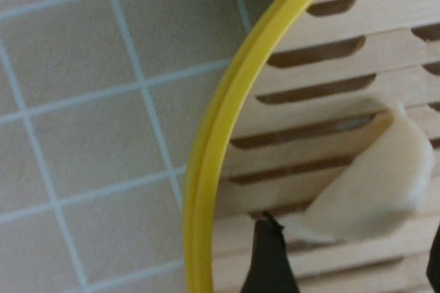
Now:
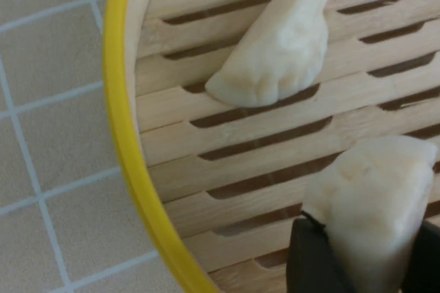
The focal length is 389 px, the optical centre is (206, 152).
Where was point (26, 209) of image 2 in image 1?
out of view
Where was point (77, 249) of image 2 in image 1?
out of view
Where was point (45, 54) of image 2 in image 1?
[91, 140]
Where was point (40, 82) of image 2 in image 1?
[85, 171]
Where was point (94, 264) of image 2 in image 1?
out of view
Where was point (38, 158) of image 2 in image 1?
[84, 253]
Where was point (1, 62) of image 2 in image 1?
[42, 147]
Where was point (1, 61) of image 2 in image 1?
[42, 147]
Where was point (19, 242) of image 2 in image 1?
out of view
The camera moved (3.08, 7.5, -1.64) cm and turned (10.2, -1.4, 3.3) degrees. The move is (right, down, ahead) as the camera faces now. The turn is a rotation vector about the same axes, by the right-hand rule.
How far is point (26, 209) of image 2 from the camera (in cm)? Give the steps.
Match in image 1: out of view, so can't triangulate
Estimated depth ≈ 17.6 cm
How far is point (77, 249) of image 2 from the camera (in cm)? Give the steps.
Match in image 1: out of view, so can't triangulate
Estimated depth ≈ 17.4 cm
